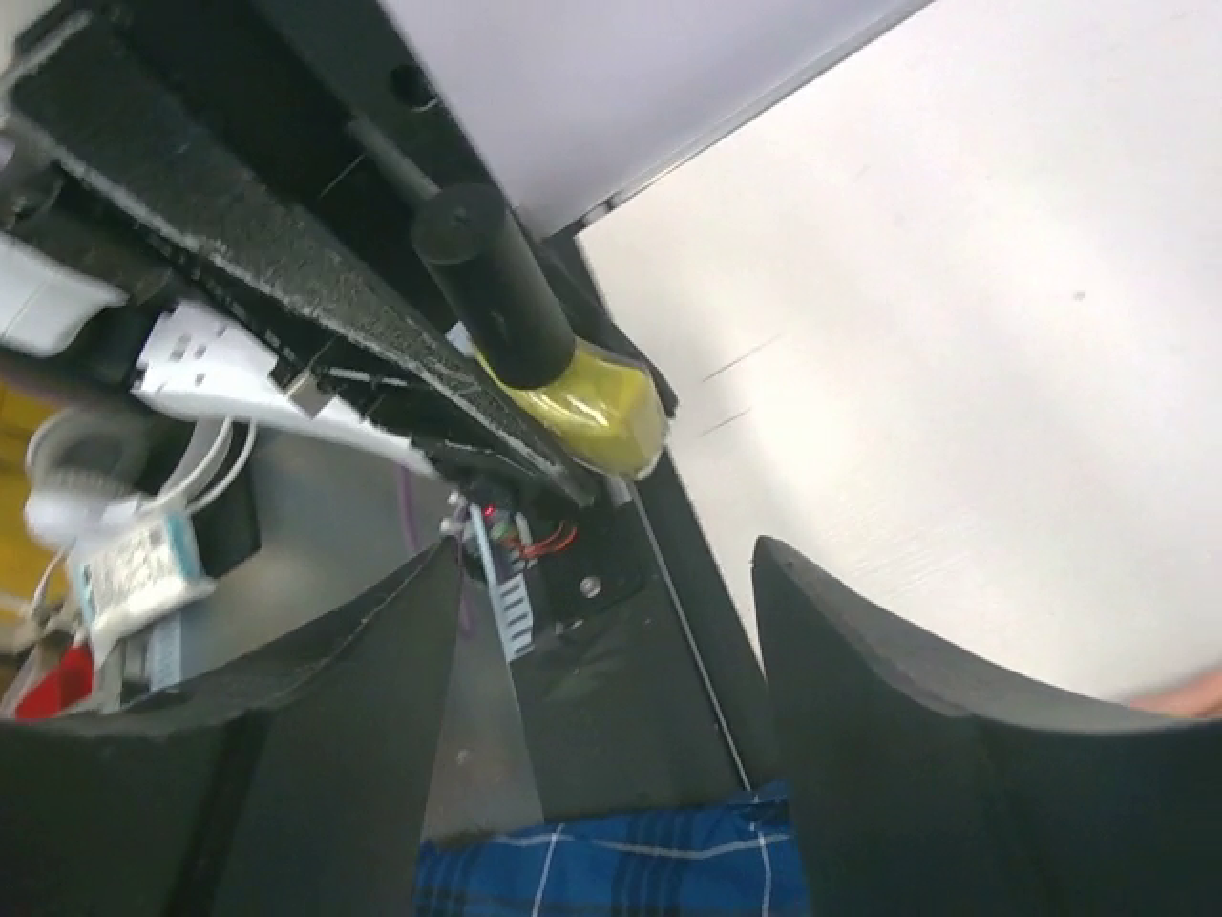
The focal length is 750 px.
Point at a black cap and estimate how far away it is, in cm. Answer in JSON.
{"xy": [468, 239], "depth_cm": 10.2}
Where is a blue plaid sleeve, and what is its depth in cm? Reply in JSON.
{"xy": [718, 860], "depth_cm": 38.5}
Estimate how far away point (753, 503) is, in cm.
49.1
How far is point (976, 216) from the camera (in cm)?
49.7
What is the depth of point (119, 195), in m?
0.131
